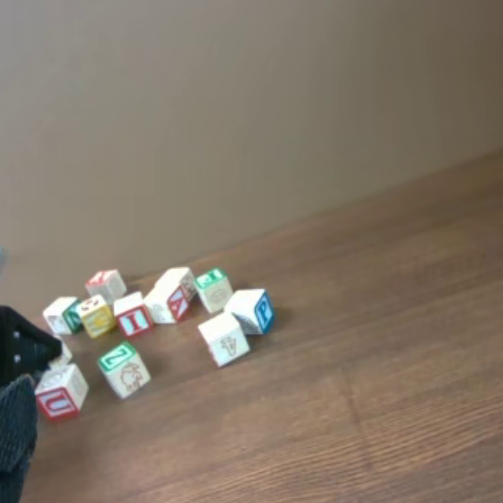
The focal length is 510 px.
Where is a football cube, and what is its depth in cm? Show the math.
Pixel: (61, 389)
Endpoints: (55, 370), (68, 418)
Span in pixels = sqrt((68 - 55)^2 + (418 - 370)^2) = 50 px
True span ≈ 4.2 cm
Distance from the camera = focal length * true span / span in pixels = 510 * 4.2 / 50 = 42.8 cm
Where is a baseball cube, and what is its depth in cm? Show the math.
Pixel: (121, 364)
Endpoints: (111, 350), (136, 388)
Span in pixels = sqrt((136 - 111)^2 + (388 - 350)^2) = 45 px
True span ≈ 3.9 cm
Distance from the camera = focal length * true span / span in pixels = 510 * 3.9 / 45 = 44.2 cm
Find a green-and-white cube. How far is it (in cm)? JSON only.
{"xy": [211, 281], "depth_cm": 50.3}
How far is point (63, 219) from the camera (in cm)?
60.0
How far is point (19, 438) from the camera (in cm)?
8.9
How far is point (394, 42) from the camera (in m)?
0.593
